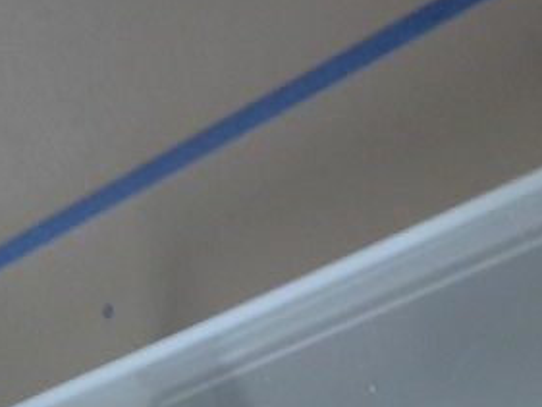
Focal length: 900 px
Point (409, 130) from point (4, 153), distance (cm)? The distance is about 17.7 centimetres.
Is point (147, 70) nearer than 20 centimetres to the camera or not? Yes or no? no
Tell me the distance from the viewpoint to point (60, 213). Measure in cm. Depth: 38.7 centimetres.
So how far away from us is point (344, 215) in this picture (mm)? It's 354 millimetres away.
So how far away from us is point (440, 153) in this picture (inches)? Somewhere near 13.6 inches.
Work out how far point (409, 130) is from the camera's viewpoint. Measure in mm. It's roughly 350 millimetres from the lens.
